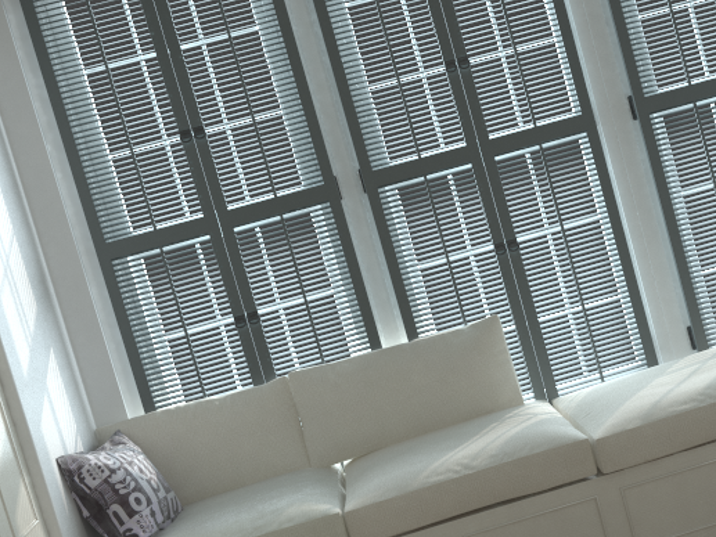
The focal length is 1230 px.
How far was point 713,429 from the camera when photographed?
12.0 ft

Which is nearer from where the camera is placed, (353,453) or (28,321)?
(28,321)

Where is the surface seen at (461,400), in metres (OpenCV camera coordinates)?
(0.36, 0.46, 4.26)

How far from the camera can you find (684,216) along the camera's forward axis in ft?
14.5

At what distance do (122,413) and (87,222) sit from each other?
26.8 inches

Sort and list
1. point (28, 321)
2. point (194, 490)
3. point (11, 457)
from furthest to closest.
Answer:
1. point (194, 490)
2. point (28, 321)
3. point (11, 457)

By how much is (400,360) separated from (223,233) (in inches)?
30.1

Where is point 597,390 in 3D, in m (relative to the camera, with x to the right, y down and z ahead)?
(0.83, 0.42, 4.19)

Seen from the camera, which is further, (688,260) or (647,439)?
(688,260)

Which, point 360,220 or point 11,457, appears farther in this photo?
point 360,220

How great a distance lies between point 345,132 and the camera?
14.5 ft

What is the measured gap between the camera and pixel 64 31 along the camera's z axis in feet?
14.2

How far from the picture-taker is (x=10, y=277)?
3886 mm

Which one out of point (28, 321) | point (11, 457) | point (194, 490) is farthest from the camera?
point (194, 490)

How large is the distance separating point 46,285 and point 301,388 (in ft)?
3.04

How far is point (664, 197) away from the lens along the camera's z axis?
173 inches

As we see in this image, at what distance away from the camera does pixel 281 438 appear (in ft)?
14.1

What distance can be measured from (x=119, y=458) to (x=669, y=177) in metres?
2.14

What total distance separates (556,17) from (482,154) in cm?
56

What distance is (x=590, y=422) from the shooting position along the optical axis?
3.85 metres

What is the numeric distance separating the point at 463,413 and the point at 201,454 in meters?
0.91

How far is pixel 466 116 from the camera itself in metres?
4.36

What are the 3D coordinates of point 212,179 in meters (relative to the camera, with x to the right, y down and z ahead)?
(-0.50, -0.31, 4.36)
